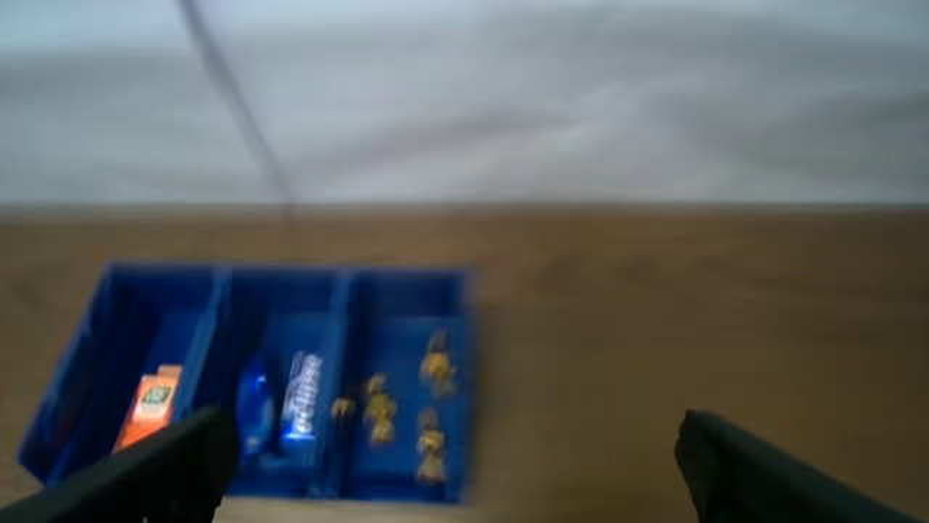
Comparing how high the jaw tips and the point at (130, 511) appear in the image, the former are higher.
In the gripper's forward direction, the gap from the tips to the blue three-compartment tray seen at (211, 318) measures 22 cm.
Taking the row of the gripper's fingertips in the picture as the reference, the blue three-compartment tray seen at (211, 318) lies above it.
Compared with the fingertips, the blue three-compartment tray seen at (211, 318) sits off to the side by 20 cm to the left.
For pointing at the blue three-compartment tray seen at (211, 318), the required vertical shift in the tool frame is down.
